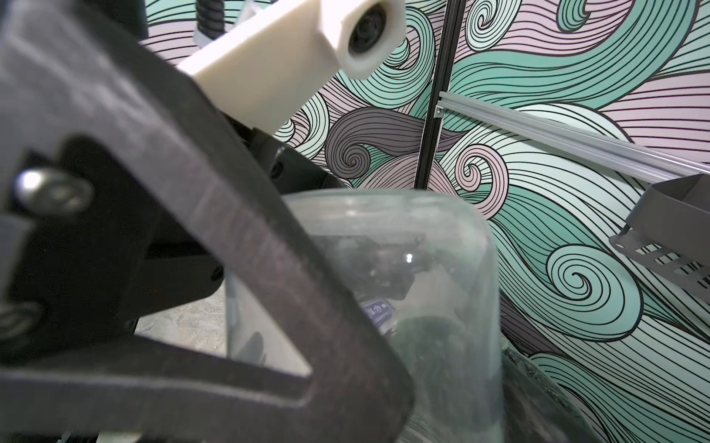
**Question:** Depth estimate for the surface at [510, 102], please.
(A) 48.6 cm (B) 74.2 cm
**Answer:** A

**Question:** Depth estimate for the surface at [627, 127], please.
(A) 80.9 cm (B) 34.0 cm (C) 52.4 cm (D) 22.0 cm
**Answer:** B

**Question:** Depth estimate for the surface at [582, 71], please.
(A) 69.1 cm (B) 126.3 cm (C) 37.8 cm (D) 230.8 cm
**Answer:** C

**Question:** Depth estimate for the surface at [549, 313], please.
(A) 66.2 cm (B) 133.9 cm (C) 46.5 cm (D) 94.2 cm
**Answer:** C

**Question:** Depth estimate for the surface at [241, 383], please.
(A) 2.1 cm (B) 9.5 cm (C) 4.5 cm
**Answer:** C

**Question:** Depth estimate for the surface at [322, 53], please.
(A) 29.6 cm (B) 10.5 cm (C) 6.2 cm (D) 17.6 cm
**Answer:** B

